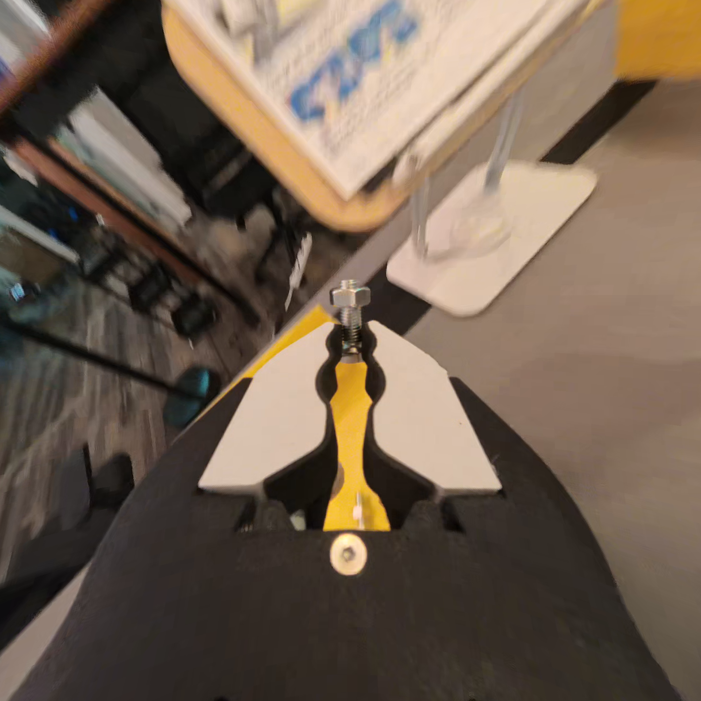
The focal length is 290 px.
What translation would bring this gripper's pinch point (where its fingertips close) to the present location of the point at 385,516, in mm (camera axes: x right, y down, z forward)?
(33, 170, 141)

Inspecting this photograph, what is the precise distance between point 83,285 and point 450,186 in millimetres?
5512

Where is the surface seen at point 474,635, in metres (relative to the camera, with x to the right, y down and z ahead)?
(0.017, 0.040, 0.041)

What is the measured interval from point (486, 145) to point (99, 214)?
2.370m

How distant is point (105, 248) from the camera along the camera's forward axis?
1.521 m

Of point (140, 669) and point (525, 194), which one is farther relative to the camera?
point (525, 194)

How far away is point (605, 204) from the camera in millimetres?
323

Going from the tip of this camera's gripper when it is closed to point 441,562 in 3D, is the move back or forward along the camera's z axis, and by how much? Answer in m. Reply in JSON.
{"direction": "back", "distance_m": 0.095}

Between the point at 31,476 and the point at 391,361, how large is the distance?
11.213 feet

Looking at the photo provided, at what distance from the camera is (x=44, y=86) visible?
887 millimetres

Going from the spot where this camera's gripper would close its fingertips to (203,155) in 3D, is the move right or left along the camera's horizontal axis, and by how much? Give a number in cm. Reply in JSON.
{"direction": "left", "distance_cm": 77.3}

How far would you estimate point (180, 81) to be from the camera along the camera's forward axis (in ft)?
4.557

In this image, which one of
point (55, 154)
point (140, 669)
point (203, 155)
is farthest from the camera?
point (203, 155)

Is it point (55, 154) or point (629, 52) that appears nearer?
point (629, 52)

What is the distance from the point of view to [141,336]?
2.516m

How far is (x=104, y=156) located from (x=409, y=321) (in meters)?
3.862

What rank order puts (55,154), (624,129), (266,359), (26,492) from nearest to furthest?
(266,359) → (624,129) → (55,154) → (26,492)

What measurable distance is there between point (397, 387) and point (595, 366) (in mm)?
264

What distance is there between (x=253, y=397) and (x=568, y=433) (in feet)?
0.892

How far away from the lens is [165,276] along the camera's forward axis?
68.65 inches

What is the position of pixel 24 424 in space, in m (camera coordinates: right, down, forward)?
(-3.132, 0.713, 2.824)

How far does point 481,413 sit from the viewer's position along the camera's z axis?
0.081 metres

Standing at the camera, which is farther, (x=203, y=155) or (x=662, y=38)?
(x=203, y=155)

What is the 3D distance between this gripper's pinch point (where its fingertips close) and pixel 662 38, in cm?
53.3

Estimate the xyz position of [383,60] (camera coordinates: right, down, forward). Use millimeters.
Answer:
(26, -230, 233)

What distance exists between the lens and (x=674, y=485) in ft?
0.675

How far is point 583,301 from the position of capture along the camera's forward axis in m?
0.288
